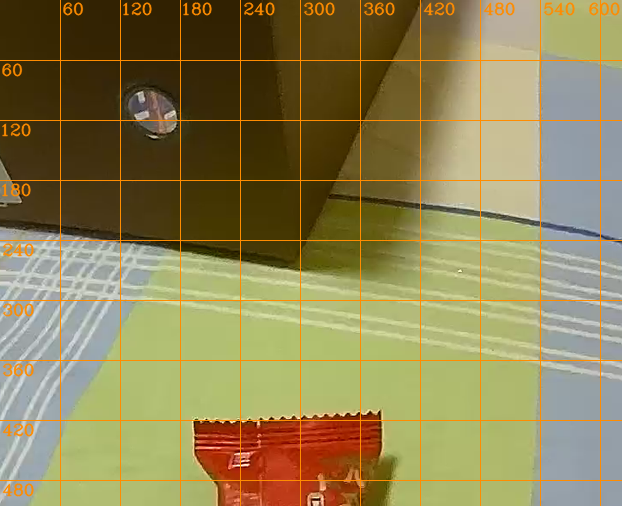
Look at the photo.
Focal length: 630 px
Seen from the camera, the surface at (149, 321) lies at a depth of 22.6 cm.
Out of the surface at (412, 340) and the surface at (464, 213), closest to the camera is the surface at (412, 340).
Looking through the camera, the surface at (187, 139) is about 21.4 cm away.
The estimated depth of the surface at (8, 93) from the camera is 21.7 cm.
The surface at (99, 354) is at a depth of 21.6 cm.
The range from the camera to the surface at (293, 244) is 23.5 cm.
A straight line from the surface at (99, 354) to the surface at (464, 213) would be 15.4 cm long.
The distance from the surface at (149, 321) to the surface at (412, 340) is 9.3 cm.
